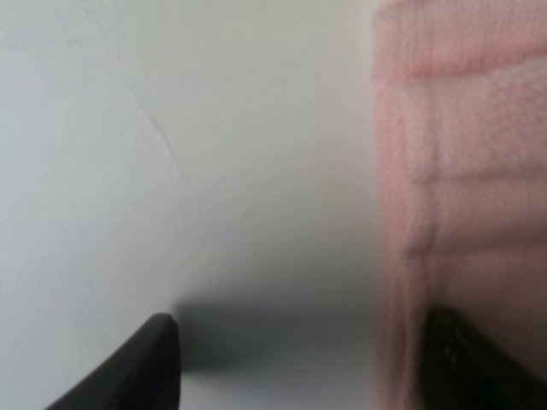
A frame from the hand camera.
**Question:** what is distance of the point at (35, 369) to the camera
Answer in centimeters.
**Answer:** 11.8 centimeters

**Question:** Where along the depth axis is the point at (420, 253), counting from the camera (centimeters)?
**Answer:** 10.9 centimeters

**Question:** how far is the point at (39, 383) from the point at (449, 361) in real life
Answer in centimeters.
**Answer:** 8.9 centimeters

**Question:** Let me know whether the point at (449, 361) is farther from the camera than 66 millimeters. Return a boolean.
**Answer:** True

